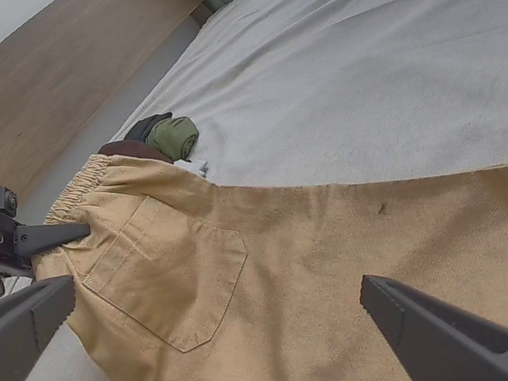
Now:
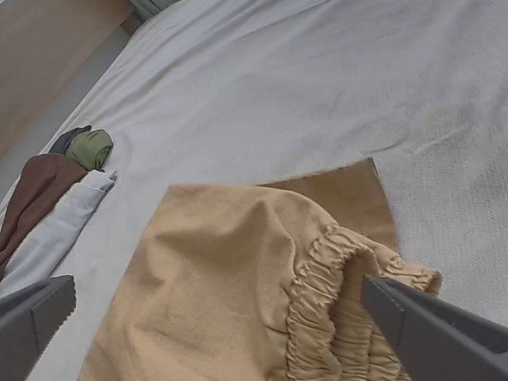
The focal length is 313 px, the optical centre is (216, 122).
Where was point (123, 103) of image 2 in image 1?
[206, 90]
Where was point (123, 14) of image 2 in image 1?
[194, 3]
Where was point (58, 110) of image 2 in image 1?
[130, 97]
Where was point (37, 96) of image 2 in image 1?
[107, 83]
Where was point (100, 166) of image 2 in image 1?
[186, 156]
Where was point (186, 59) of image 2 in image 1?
[278, 44]
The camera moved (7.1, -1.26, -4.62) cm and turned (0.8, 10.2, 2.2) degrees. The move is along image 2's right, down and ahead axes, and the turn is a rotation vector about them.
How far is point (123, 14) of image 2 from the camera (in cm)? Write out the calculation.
Match in image 1: (194, 3)
Lens distortion: too large to triangulate
Depth ~ 138.1 cm
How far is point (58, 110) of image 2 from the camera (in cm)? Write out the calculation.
Match in image 1: (130, 97)
Lens distortion: too large to triangulate
Depth ~ 108.0 cm
